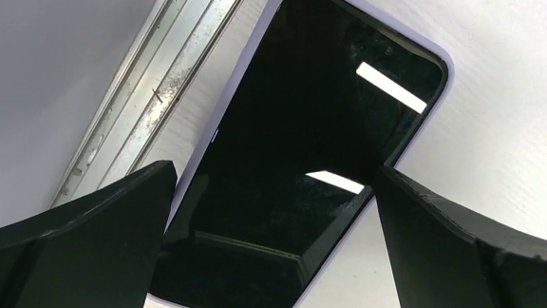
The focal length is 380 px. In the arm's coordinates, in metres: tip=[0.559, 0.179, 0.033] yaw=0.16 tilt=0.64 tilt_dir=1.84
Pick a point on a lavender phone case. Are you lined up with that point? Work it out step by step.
Lavender phone case: pixel (235, 80)
Where the gripper would land if it went straight down: (275, 171)
Offset right in the image ≈ -0.011 m
Offset up in the image ≈ 0.037 m
Image right, in the arm's axes = (cos(yaw), sin(yaw)) = (cos(0.16), sin(0.16)) = (0.987, 0.159)
Image up, in the arm's axes = (-sin(yaw), cos(yaw)) = (-0.159, 0.987)
Move = offset right × image right + offset up × image up = -0.011 × (0.987, 0.159) + 0.037 × (-0.159, 0.987) = (-0.017, 0.035) m
Target = tip + move = (0.559, 0.179) + (-0.017, 0.035) = (0.542, 0.214) m
Distance to move = √((-0.017)² + 0.035²) = 0.039 m
Lined up (within 0.02 m)? 0.039 ≥ 0.02, so no
